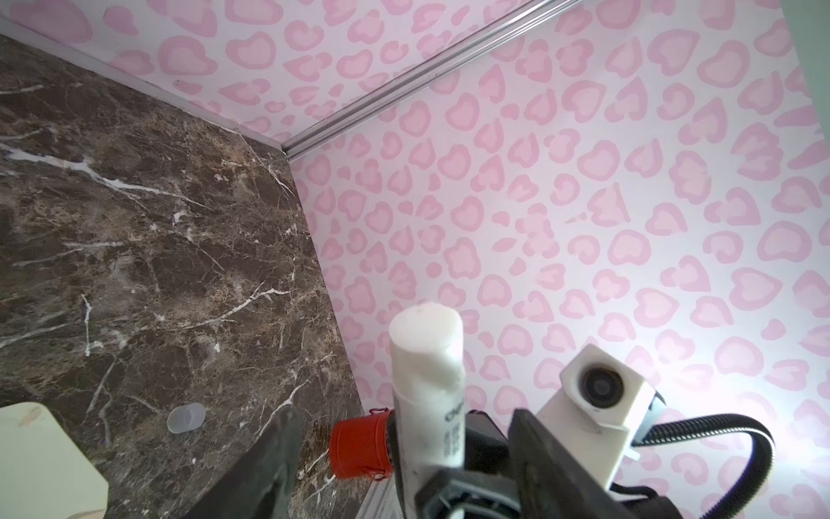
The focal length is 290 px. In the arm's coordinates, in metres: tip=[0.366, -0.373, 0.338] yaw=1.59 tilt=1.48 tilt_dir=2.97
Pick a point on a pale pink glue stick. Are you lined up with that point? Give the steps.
Pale pink glue stick: at (428, 328)
Spot straight below the gripper: (401, 427)
Offset right in the image ≈ -0.020 m (as if seen from straight overhead; perspective puts the point's pixel right of the landing spot)
Offset up in the image ≈ 0.015 m
Image right, in the arm's axes = (cos(yaw), sin(yaw)) = (cos(1.59), sin(1.59)) = (-0.019, 1.000)
Image up, in the arm's axes = (-sin(yaw), cos(yaw)) = (-1.000, -0.019)
Move = offset right × image right + offset up × image up = -0.020 × (-0.019, 1.000) + 0.015 × (-1.000, -0.019) = (-0.015, -0.020) m
Target = tip + move = (0.366, -0.373) + (-0.015, -0.020) = (0.351, -0.393) m
Length of the move = √((-0.015)² + (-0.020)²) = 0.025 m
Lined up (within 0.02 m)? 0.025 ≥ 0.02, so no
